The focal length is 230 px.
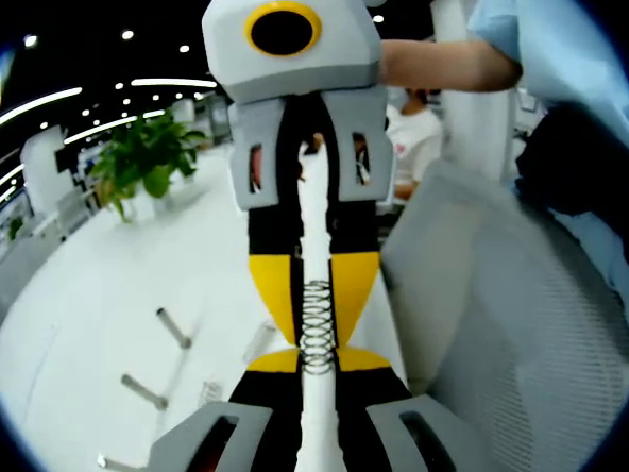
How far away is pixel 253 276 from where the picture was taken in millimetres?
101

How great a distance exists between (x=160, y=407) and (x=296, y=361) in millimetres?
184

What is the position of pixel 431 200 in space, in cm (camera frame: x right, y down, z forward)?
(13.7, -4.2, 23.6)

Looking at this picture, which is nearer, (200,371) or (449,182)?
(200,371)

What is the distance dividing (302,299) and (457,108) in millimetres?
2158

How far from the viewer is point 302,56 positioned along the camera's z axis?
7.0 centimetres

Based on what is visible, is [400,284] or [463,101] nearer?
[400,284]

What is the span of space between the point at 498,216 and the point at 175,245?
0.501m

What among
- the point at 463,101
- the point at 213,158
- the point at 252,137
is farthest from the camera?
the point at 463,101

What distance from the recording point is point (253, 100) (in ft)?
0.321

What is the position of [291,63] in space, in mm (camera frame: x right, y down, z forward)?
(-9, -72, 73)

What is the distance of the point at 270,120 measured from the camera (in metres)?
0.101

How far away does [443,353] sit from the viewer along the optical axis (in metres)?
0.162

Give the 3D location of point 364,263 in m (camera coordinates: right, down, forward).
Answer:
(0.021, 0.011, 0.093)

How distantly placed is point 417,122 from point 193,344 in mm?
1001

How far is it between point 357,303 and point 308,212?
360 millimetres

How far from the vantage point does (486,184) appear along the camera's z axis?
0.170 m

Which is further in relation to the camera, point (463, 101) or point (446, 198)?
point (463, 101)

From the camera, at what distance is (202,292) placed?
27.2 cm

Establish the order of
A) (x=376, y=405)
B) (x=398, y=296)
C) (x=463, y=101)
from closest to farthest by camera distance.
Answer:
(x=376, y=405) → (x=398, y=296) → (x=463, y=101)

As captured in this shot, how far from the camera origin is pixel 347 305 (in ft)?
0.311

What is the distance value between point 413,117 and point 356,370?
991 millimetres

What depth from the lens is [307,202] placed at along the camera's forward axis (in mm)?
488
